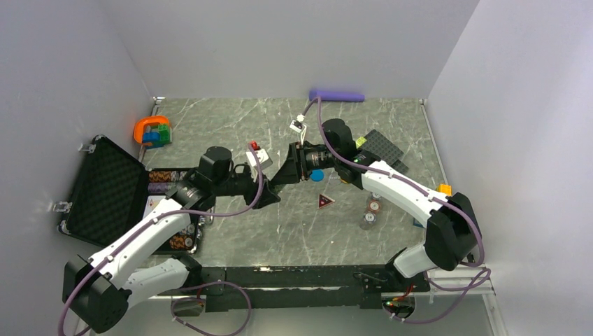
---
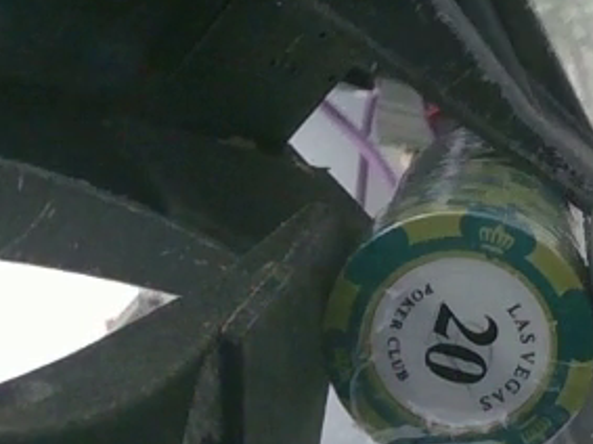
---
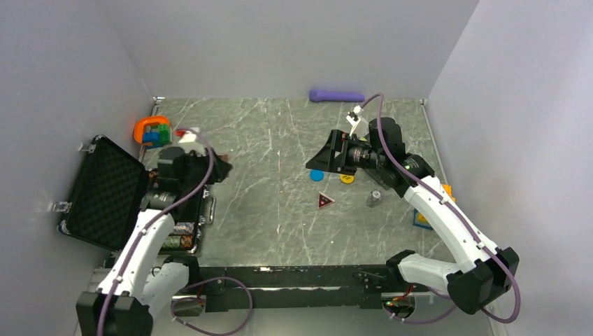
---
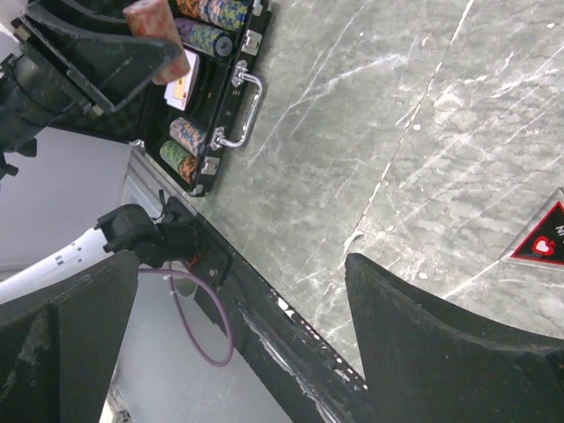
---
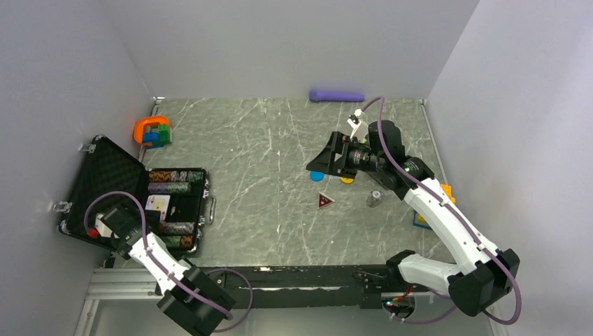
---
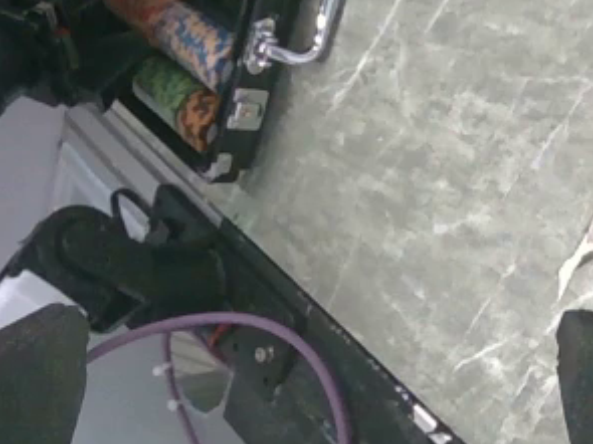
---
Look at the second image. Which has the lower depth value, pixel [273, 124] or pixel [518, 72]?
pixel [518, 72]
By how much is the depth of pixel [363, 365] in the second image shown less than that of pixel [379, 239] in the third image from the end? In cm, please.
26.9 cm
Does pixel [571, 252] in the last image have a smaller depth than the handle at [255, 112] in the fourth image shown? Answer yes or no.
yes
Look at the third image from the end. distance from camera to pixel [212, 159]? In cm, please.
roughly 56.4 cm
